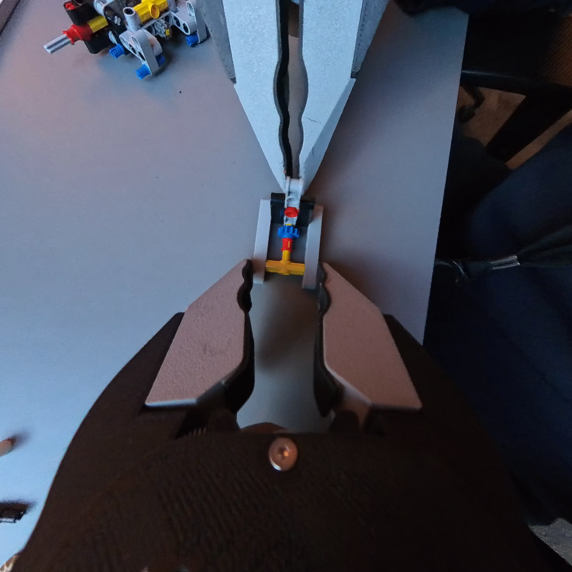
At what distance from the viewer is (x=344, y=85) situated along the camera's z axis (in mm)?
116

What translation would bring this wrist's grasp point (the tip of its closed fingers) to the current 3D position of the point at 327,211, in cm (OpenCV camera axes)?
(2.9, -3.7, 1.5)

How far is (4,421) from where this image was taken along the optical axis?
127mm

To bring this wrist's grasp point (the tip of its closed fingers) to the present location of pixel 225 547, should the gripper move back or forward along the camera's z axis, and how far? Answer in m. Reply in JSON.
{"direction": "back", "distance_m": 0.113}

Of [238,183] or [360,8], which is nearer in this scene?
[360,8]

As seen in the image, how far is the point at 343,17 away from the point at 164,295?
16.2cm

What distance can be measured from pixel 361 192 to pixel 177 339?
0.507 ft

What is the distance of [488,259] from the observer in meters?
0.18

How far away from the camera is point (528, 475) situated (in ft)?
0.67

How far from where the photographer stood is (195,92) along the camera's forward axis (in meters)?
0.18

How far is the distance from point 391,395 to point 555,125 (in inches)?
57.65

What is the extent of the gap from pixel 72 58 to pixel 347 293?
0.26 m

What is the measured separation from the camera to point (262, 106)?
0.13 m

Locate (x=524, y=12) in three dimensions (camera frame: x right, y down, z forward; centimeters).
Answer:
(24.0, -27.4, 24.1)

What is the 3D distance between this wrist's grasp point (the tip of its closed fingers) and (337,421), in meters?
0.11

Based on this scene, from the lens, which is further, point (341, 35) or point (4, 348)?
point (4, 348)

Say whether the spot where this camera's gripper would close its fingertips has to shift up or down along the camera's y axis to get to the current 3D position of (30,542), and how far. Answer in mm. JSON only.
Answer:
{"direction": "down", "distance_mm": 60}

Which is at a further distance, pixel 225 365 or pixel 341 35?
pixel 341 35

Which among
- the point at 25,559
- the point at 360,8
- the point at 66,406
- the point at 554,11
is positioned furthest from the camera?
the point at 554,11

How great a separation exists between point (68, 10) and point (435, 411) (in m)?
0.28

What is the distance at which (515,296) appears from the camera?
0.17m

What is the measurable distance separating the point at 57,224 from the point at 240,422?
0.543 feet

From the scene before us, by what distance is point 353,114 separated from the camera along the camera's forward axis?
0.18 metres

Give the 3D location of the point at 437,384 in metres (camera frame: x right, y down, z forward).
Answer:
(0.043, 0.028, 0.068)

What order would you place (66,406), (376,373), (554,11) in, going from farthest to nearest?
1. (554,11)
2. (66,406)
3. (376,373)

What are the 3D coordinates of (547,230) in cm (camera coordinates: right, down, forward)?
(18.2, -3.9, 16.8)

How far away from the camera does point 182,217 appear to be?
0.519 ft
